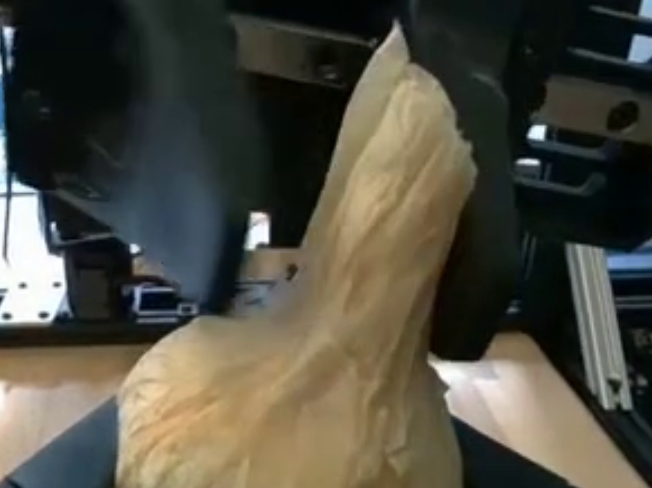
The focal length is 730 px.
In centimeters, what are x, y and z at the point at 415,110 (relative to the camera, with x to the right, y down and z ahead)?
(1.0, -1.5, 8.5)

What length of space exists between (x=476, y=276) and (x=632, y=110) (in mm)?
97

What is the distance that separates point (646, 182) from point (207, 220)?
0.134 metres

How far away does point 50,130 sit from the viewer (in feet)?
0.374

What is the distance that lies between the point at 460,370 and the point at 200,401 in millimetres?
504

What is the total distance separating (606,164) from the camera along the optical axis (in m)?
0.175

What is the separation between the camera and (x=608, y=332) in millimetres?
554

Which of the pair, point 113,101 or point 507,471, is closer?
point 507,471

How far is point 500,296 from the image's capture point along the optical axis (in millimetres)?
77

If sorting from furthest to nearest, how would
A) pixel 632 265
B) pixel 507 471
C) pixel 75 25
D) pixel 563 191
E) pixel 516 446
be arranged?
pixel 632 265 → pixel 516 446 → pixel 563 191 → pixel 75 25 → pixel 507 471

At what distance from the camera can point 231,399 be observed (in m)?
0.076

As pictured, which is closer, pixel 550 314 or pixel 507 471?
pixel 507 471

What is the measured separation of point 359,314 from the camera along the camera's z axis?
7.7cm

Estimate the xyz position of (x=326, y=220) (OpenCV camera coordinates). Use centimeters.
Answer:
(0.0, -0.3, 8.4)

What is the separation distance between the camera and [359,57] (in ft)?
0.464

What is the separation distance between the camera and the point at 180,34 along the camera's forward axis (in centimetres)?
8.7

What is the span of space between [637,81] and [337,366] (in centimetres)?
11.1

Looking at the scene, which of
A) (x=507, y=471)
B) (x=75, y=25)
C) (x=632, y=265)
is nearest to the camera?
(x=507, y=471)

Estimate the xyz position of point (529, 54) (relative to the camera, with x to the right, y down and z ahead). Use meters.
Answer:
(0.033, -0.031, 0.129)

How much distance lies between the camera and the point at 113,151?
10.6 centimetres

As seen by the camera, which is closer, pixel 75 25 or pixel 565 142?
pixel 75 25

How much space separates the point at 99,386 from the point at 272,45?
0.429 m

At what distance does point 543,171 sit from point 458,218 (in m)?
0.103
